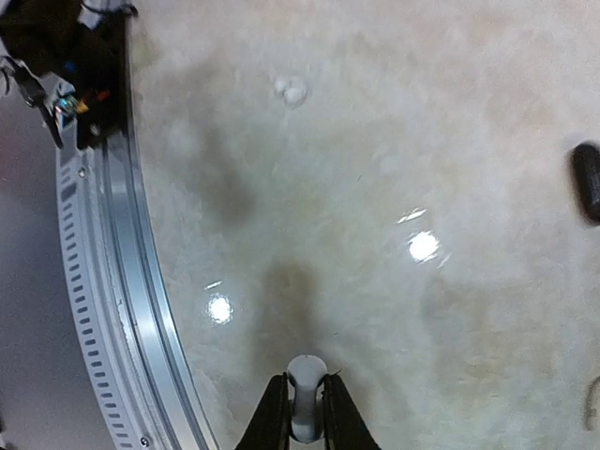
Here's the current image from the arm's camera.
(1) For this photo, is the point at (57, 151) or the point at (183, 297) closer to the camera?
[1] the point at (57, 151) [2] the point at (183, 297)
Solution: 2
(2) For this photo, is the point at (548, 206) or the point at (112, 395) closer to the camera?
[1] the point at (112, 395) [2] the point at (548, 206)
Solution: 2
(3) Could you check if the point at (543, 282) is closer to the camera than 0.3 m?
[1] Yes [2] No
Solution: 1
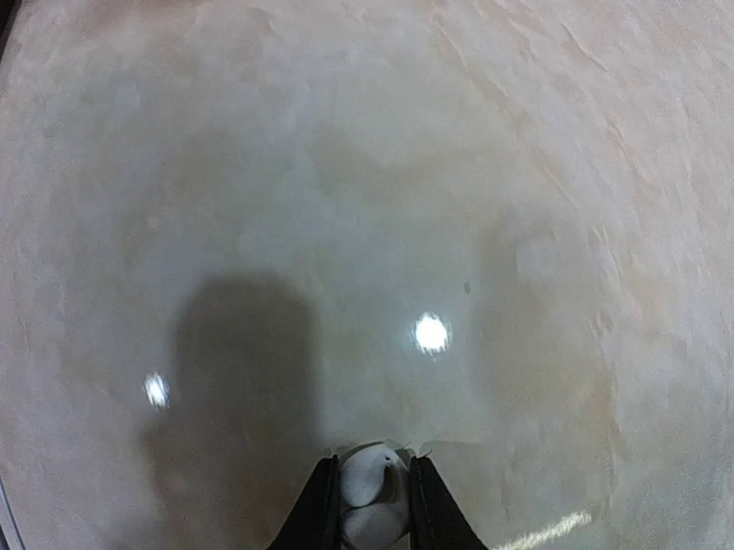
(4) For this photo, is the point at (593, 89) or the point at (672, 446) closer to the camera?
[1] the point at (672, 446) [2] the point at (593, 89)
Solution: 1
(5) Could you check if the point at (580, 334) is closer to the camera than 0.053 m?
[1] No [2] Yes
Solution: 1
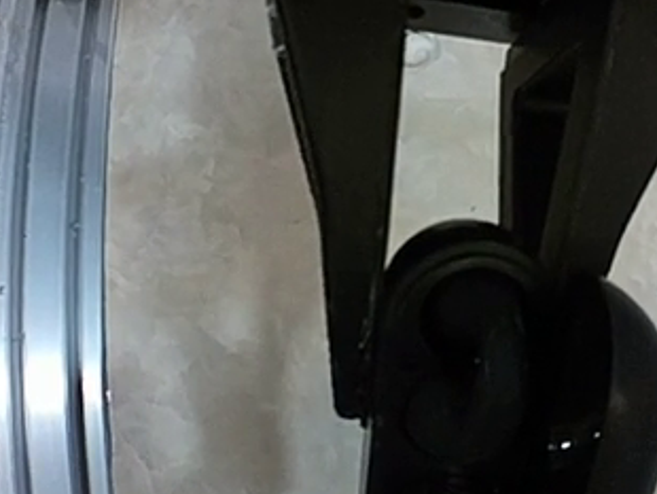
(6) For this photo, is the point at (287, 312) or the point at (391, 346) closer to the camera?
[1] the point at (391, 346) [2] the point at (287, 312)
Solution: 1
(7) Could you check if the point at (634, 367) is closer to the camera than 0.15 m?
[1] No [2] Yes
Solution: 2
